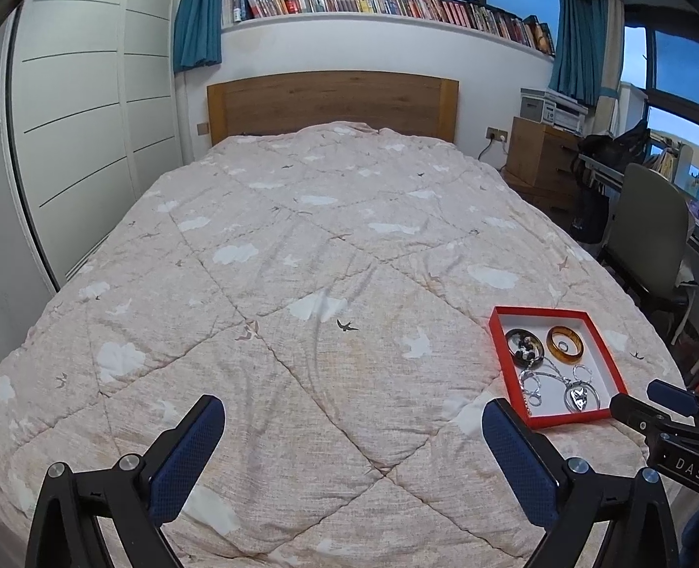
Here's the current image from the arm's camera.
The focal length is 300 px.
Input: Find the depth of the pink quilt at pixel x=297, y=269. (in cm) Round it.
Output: 57 cm
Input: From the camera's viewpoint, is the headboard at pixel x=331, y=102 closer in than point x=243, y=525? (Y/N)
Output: N
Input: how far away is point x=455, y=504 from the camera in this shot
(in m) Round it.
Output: 0.24 m
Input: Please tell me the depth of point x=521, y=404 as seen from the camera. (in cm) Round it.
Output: 31 cm
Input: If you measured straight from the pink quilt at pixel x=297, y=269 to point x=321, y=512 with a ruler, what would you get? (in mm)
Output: 419 mm
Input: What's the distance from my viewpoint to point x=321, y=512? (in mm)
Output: 241 mm
